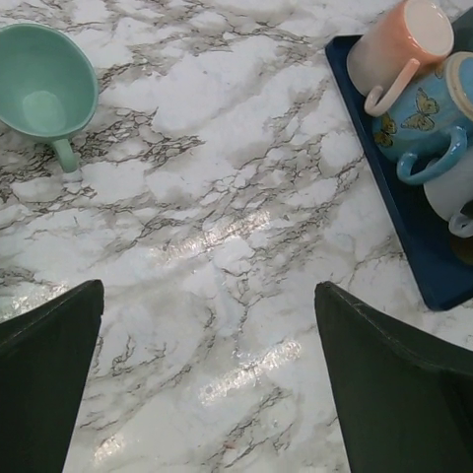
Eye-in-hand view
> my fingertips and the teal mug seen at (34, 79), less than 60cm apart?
Yep.
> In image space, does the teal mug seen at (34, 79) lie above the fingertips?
Yep.
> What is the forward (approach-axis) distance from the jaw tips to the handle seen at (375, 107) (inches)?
Estimated 13.0in.
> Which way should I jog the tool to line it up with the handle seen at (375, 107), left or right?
Going by the photo, right.
